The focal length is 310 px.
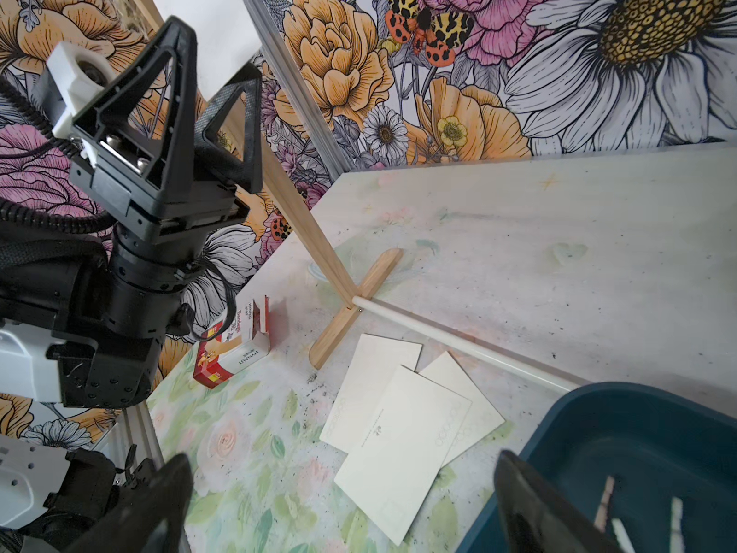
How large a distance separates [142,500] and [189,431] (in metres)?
0.522

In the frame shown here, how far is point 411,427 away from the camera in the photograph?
1.103 feet

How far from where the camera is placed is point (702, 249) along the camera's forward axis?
0.334 m

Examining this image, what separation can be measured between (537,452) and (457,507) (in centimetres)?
9.8

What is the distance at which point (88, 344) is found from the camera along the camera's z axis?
212mm

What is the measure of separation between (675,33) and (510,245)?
0.260m

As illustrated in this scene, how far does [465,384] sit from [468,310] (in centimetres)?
9.3

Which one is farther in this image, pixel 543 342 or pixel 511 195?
pixel 511 195

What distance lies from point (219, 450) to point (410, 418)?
295 mm

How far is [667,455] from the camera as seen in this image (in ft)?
0.792

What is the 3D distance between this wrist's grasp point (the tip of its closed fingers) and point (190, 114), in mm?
169

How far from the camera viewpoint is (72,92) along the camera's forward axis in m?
0.178

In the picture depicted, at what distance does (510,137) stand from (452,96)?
0.121m

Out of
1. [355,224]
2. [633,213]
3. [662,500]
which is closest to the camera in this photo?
[662,500]

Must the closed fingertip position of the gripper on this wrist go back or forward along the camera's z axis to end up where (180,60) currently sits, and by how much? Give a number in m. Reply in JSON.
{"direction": "forward", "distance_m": 0.058}

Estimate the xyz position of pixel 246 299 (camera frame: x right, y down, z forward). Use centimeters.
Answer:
(-27.3, 4.9, 66.0)

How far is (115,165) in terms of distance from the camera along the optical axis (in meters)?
0.156

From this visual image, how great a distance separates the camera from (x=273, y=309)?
0.589m

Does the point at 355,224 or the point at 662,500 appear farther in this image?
the point at 355,224

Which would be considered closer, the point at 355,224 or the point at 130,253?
the point at 130,253

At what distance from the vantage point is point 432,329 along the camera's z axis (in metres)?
0.385

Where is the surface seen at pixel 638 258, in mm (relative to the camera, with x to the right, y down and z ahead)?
(282, -17, 355)

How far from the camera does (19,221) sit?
0.175 metres

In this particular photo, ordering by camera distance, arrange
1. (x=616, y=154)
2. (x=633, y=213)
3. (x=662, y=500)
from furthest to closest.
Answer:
(x=616, y=154) → (x=633, y=213) → (x=662, y=500)

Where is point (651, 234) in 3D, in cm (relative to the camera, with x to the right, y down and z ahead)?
(30.3, -4.1, 36.6)

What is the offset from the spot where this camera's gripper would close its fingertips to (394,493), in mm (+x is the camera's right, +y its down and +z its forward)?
(33, 145, 208)

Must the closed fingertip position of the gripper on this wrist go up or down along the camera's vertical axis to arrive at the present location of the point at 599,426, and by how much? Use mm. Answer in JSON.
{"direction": "down", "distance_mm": 56}
